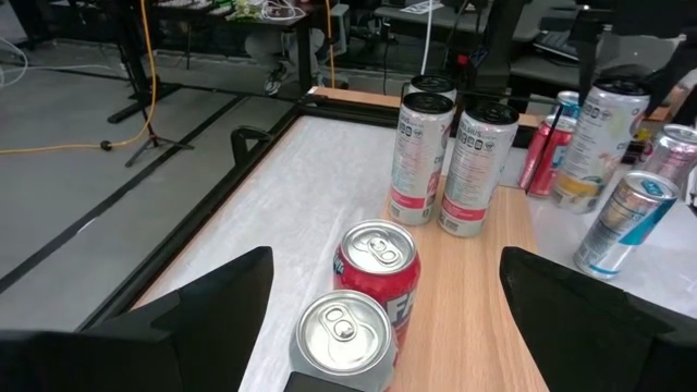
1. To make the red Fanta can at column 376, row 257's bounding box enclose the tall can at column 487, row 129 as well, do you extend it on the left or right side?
right
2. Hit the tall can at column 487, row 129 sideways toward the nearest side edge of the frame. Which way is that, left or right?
right
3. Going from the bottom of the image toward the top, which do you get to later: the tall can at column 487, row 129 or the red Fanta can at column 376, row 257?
the tall can
